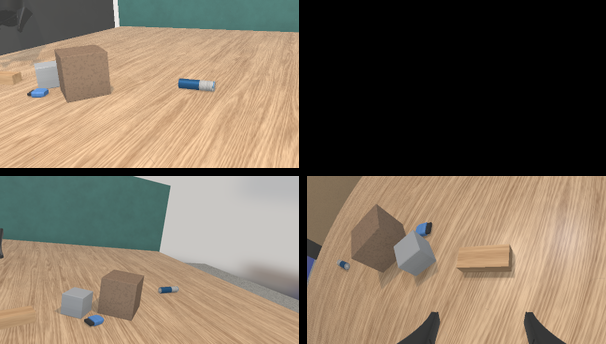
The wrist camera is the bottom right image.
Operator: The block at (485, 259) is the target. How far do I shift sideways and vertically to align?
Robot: right: 0.004 m; up: 0.003 m
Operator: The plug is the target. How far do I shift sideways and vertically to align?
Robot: left: 0.100 m; up: 0.021 m
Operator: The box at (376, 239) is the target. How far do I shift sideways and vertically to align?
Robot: left: 0.168 m; up: 0.021 m
